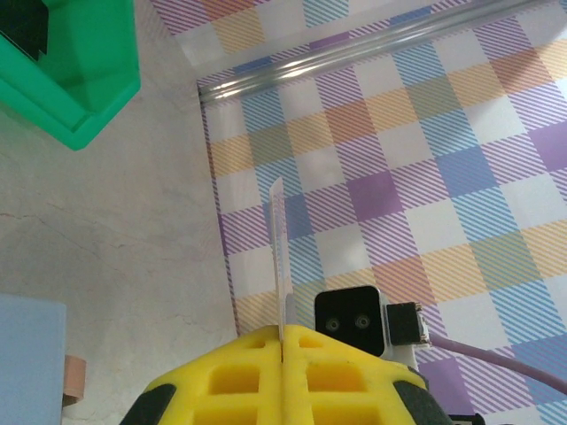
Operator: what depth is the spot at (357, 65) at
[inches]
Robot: Roughly 30.7 inches.
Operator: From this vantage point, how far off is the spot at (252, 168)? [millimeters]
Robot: Roughly 750 millimeters.
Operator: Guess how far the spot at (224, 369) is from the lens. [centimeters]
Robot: Roughly 7.0 centimeters.
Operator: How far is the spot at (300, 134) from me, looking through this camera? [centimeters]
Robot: Roughly 75.3 centimeters.
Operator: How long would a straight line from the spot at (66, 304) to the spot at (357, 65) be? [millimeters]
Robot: Roughly 745 millimeters.
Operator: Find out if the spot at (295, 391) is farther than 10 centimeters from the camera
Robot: No.
